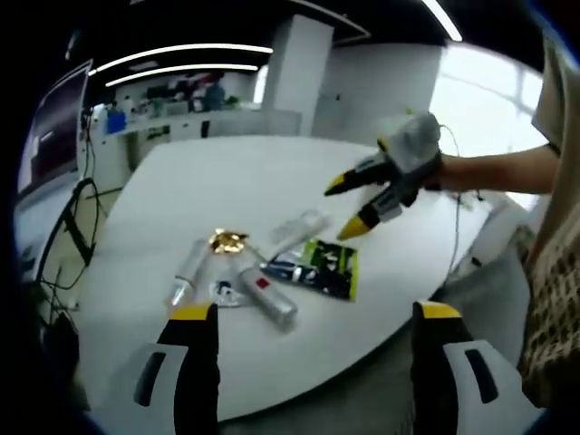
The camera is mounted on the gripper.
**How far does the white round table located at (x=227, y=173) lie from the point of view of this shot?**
The depth is 543 mm.

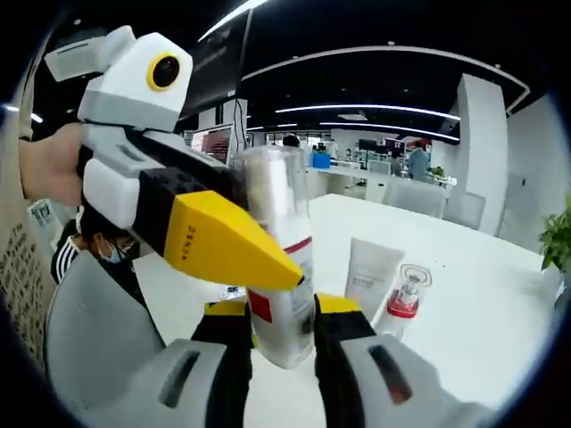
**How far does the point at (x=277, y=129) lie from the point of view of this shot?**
The depth is 5209 mm.

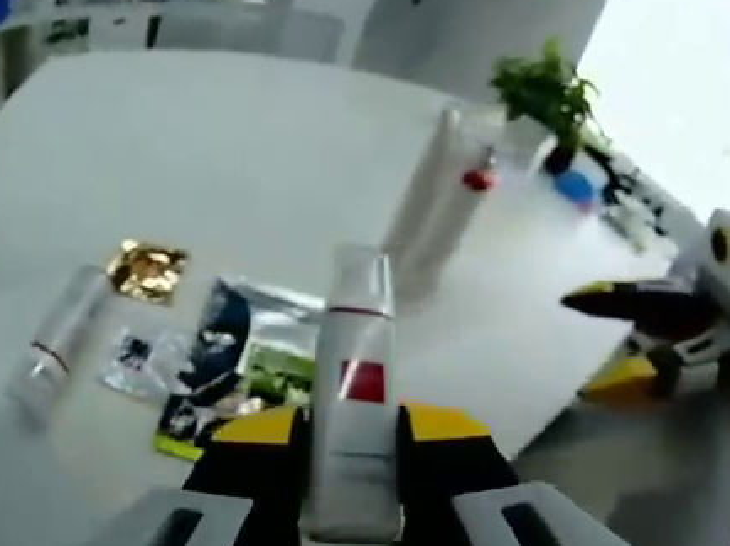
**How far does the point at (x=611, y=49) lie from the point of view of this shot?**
The depth is 1531 mm.

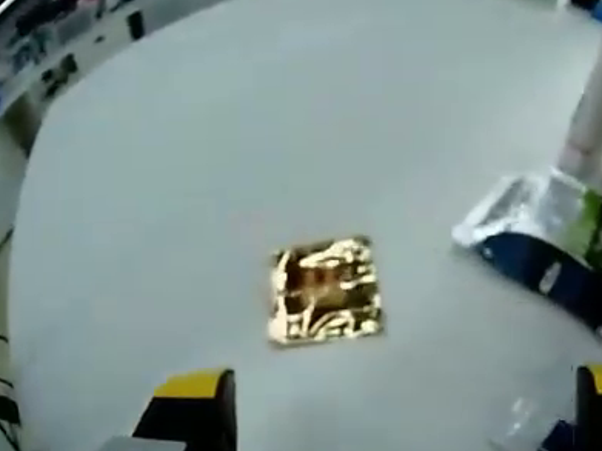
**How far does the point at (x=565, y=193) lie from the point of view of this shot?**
The depth is 179 mm.

